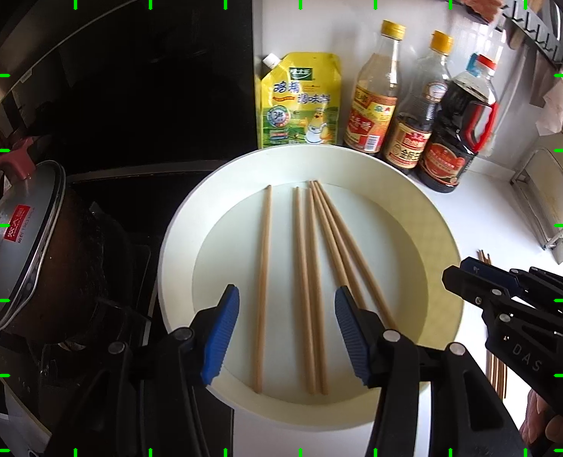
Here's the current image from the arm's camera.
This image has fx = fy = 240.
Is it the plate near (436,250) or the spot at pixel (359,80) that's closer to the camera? The plate near (436,250).
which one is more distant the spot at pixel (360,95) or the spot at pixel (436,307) The spot at pixel (360,95).
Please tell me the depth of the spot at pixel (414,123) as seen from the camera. 28.4 cm.
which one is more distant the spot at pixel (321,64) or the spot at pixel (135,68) The spot at pixel (321,64).
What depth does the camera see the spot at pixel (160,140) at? 31.7 cm.
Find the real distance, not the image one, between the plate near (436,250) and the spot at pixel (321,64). 30.6 cm.
